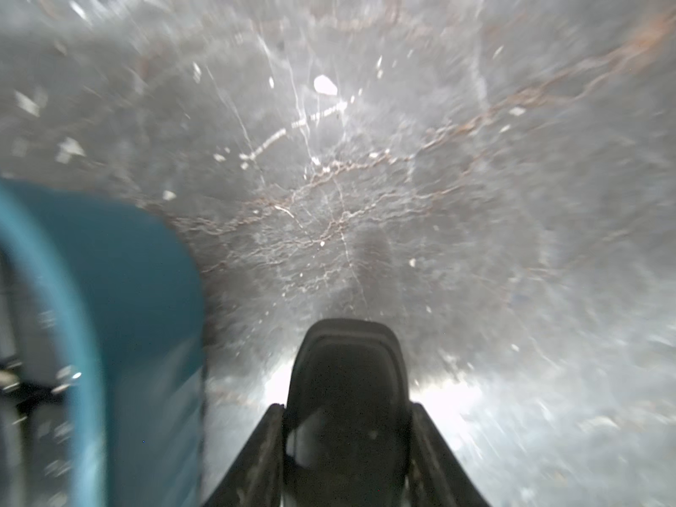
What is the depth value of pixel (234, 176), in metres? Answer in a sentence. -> Pixel (234, 176) is at a depth of 0.119 metres.
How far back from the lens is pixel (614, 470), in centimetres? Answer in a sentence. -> Pixel (614, 470) has a depth from the camera of 11.7 centimetres.
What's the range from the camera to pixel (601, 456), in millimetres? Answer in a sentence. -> The depth of pixel (601, 456) is 117 millimetres.
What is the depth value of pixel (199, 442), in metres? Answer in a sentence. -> Pixel (199, 442) is at a depth of 0.127 metres.
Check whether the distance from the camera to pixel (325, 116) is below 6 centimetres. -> no
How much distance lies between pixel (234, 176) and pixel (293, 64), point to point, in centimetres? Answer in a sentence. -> The distance separating pixel (234, 176) and pixel (293, 64) is roughly 4.7 centimetres.
